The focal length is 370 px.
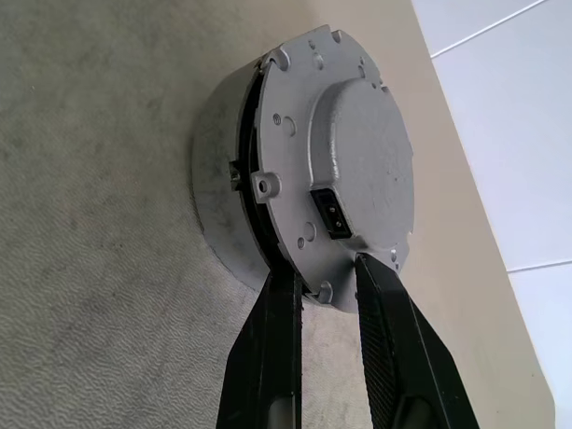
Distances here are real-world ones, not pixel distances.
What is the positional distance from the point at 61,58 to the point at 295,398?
115 millimetres

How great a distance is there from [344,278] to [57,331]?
7.8 centimetres

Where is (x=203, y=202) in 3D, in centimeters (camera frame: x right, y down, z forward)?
(-2.8, -0.4, 12.7)

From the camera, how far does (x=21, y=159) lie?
0.097 m

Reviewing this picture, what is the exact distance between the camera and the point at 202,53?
154mm

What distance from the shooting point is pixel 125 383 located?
0.106 metres

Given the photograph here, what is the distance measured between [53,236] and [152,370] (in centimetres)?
4.9

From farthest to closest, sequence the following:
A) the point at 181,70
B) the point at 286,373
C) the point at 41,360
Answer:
the point at 181,70
the point at 41,360
the point at 286,373

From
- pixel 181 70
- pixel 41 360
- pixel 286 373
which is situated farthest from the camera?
pixel 181 70

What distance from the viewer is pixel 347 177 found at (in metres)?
0.100

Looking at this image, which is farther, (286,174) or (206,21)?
(206,21)

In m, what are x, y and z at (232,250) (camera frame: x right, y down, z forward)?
(-0.018, 0.012, 0.125)

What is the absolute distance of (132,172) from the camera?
11.8 cm

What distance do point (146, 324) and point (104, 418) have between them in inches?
1.05

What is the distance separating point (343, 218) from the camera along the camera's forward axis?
9.7 centimetres

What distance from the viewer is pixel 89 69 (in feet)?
0.377

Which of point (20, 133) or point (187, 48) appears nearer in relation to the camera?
point (20, 133)

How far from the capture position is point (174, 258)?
4.85 inches

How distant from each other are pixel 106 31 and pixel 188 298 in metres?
0.095

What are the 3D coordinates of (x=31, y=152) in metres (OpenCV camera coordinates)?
(-0.069, -0.017, 0.099)

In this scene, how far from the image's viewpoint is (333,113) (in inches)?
3.97

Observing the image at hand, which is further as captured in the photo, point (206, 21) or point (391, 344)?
point (206, 21)

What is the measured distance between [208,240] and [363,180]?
6.0 centimetres
